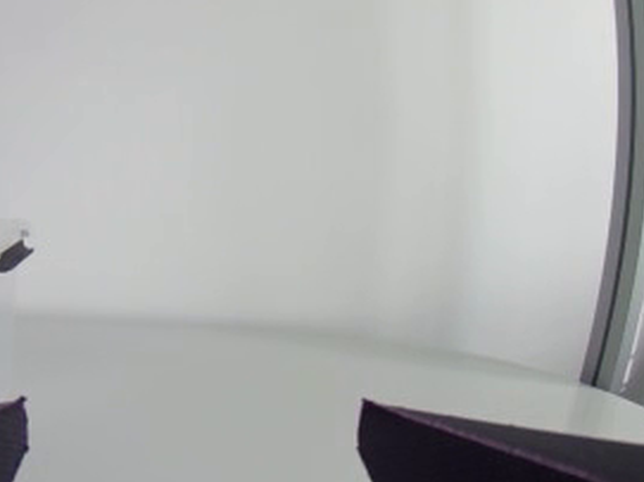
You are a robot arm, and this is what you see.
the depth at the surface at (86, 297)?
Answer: 0.758 meters.
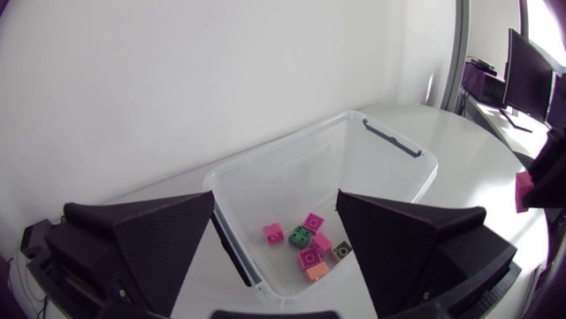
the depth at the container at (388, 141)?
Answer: 0.291 meters.
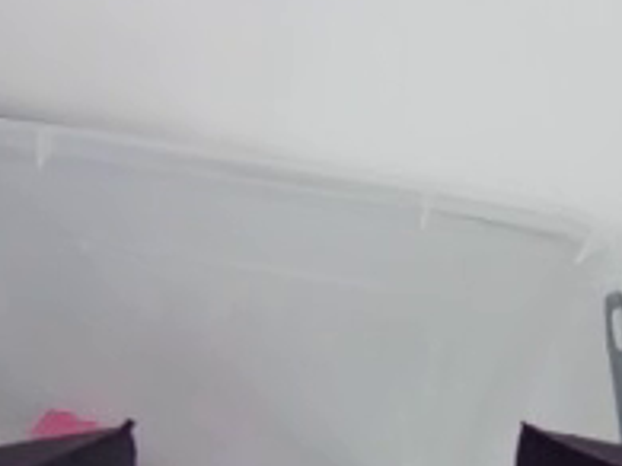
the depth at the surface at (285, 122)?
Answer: 0.537 meters.
